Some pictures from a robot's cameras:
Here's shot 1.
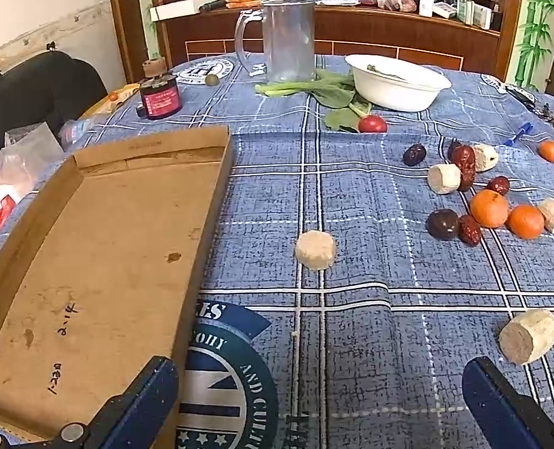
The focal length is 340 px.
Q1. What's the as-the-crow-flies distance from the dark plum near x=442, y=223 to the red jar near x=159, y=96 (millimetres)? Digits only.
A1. 412

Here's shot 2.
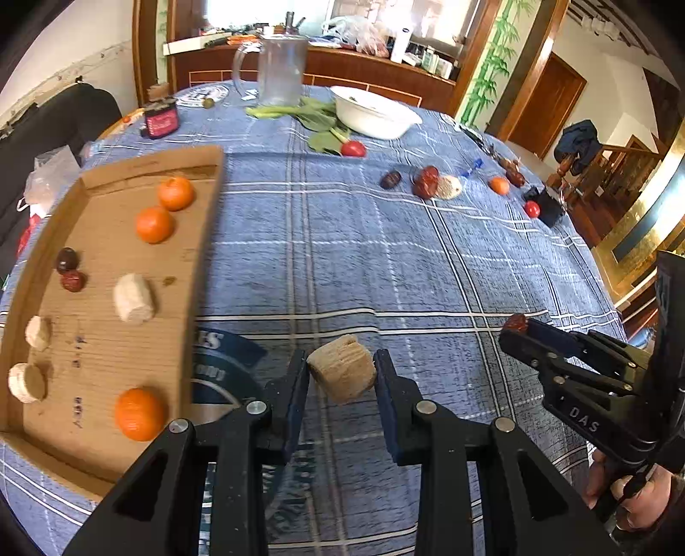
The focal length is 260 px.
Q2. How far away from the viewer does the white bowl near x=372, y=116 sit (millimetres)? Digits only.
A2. 311

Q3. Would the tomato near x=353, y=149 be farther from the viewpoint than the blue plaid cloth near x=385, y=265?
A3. Yes.

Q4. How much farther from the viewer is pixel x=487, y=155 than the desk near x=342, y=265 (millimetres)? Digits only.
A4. 247

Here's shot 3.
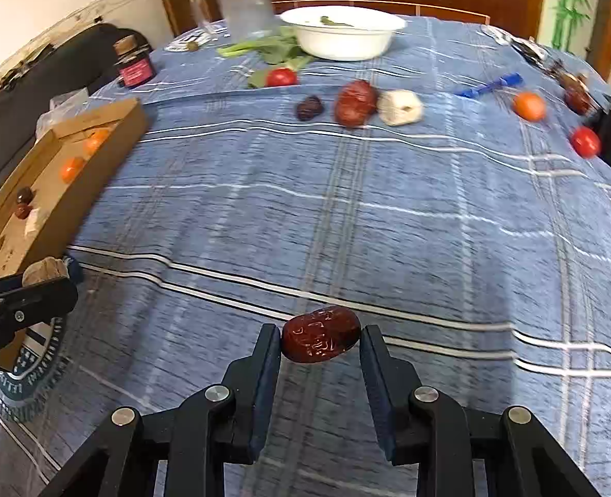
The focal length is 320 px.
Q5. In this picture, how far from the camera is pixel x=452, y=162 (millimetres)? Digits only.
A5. 210

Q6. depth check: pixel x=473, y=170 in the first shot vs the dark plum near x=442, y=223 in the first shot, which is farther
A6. pixel x=473, y=170 in the first shot

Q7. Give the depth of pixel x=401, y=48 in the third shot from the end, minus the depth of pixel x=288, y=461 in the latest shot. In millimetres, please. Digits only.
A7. 746

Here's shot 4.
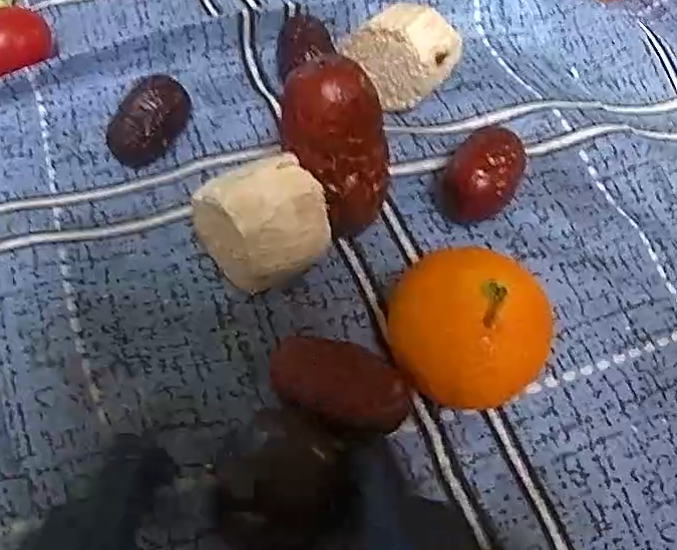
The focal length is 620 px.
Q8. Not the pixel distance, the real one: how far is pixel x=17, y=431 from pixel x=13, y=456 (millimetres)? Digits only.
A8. 6

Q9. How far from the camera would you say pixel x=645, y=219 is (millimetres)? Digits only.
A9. 175

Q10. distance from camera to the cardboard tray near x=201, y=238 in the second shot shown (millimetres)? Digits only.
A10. 163

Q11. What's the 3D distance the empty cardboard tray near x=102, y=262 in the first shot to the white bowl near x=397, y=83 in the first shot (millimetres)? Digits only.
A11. 376

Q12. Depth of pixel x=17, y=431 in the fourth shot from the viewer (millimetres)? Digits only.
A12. 119

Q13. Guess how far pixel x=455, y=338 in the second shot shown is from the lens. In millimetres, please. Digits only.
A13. 196

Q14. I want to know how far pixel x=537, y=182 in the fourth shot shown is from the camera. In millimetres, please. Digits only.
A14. 177

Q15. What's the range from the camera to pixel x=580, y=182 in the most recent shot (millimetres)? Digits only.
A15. 180

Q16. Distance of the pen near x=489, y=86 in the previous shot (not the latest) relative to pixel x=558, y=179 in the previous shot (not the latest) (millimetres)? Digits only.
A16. 150

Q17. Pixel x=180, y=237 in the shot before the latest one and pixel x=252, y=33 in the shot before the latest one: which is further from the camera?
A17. pixel x=252, y=33 in the shot before the latest one

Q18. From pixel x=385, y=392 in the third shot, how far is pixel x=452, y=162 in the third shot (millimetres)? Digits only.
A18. 188

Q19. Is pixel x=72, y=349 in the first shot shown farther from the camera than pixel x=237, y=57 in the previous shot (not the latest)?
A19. No.

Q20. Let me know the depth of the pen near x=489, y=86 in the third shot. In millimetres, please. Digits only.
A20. 269

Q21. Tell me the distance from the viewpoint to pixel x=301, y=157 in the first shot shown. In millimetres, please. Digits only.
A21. 349

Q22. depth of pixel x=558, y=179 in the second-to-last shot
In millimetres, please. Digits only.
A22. 184

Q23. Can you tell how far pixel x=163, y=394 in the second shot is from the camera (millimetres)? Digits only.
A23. 128

